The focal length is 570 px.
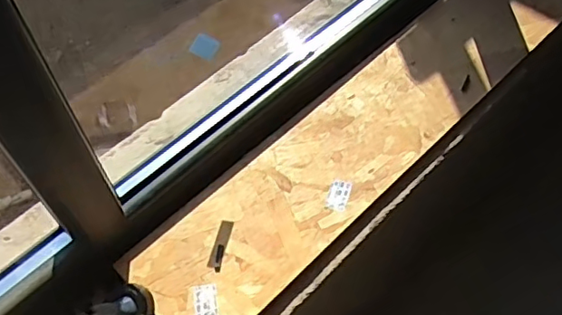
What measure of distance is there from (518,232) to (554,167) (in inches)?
8.68

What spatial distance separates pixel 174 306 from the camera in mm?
726

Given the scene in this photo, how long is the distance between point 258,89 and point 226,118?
0.074 metres

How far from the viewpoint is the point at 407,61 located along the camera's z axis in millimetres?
947

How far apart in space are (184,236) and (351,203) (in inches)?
9.34

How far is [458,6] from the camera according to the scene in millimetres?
1011

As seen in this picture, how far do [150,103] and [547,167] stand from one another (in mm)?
1313

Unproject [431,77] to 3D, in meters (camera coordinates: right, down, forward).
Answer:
(0.247, -0.131, 0.928)

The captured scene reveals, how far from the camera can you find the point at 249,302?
0.731m

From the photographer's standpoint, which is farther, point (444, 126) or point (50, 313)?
point (444, 126)

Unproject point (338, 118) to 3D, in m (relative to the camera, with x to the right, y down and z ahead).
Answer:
(0.089, -0.061, 0.881)

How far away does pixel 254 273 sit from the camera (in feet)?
2.457

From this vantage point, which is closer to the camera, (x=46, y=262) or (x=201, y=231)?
(x=46, y=262)

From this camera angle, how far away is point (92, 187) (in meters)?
0.666

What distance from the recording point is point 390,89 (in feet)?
2.995

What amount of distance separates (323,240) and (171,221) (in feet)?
0.700

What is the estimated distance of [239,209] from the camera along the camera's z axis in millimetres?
802

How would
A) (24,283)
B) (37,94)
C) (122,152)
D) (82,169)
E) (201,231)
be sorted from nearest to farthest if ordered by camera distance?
(37,94) < (82,169) < (24,283) < (201,231) < (122,152)

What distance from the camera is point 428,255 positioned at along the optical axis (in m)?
1.580

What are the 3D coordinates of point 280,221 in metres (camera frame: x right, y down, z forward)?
(-0.001, 0.089, 0.789)

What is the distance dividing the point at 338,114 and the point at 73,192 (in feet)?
1.372

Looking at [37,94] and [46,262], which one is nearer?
[37,94]

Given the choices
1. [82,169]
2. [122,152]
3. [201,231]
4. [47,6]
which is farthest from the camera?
[47,6]
